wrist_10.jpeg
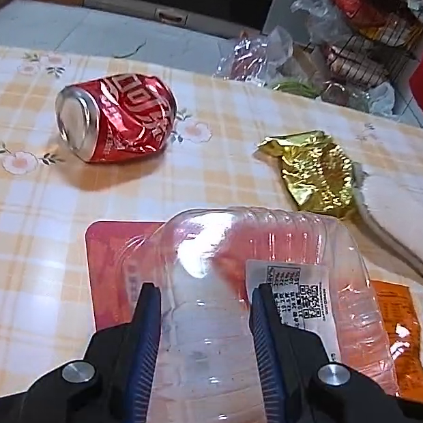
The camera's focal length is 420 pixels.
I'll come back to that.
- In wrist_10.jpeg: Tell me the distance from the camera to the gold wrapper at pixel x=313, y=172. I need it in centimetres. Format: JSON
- {"value_cm": 39.1}
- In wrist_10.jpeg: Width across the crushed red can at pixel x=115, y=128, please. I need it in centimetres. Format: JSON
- {"value_cm": 10.7}
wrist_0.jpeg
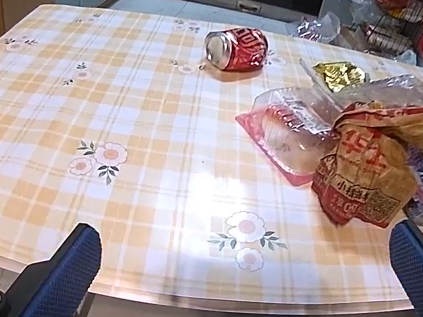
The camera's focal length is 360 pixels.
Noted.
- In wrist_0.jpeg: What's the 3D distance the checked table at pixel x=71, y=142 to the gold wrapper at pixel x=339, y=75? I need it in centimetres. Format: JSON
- {"value_cm": 45.1}
